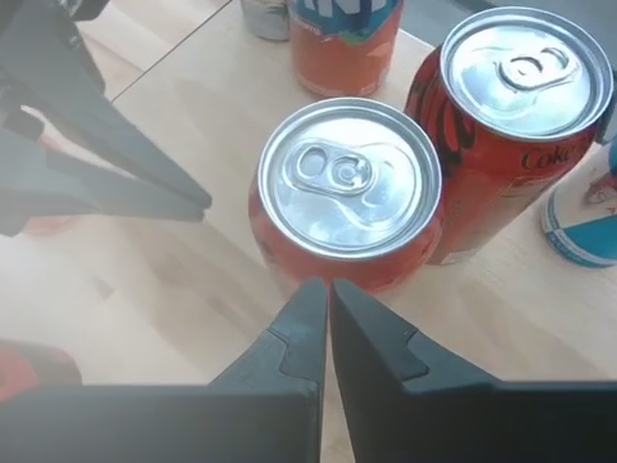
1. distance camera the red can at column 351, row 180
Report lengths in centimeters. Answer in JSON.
{"result_cm": 12.4}
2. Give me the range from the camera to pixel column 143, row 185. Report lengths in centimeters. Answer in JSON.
{"result_cm": 13.7}
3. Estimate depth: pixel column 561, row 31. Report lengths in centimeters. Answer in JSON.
{"result_cm": 14.2}
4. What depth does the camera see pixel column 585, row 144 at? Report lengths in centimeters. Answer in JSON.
{"result_cm": 13.6}
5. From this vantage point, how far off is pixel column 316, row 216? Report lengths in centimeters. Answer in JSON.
{"result_cm": 12.1}
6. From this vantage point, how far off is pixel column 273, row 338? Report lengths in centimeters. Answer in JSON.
{"result_cm": 7.2}
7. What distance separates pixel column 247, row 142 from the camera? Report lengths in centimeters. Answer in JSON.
{"result_cm": 27.1}
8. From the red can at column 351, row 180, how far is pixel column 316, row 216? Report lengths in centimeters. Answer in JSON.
{"result_cm": 1.5}
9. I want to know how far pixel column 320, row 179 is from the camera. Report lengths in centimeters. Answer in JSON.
{"result_cm": 12.4}
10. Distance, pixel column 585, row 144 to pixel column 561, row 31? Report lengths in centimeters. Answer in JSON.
{"result_cm": 4.0}
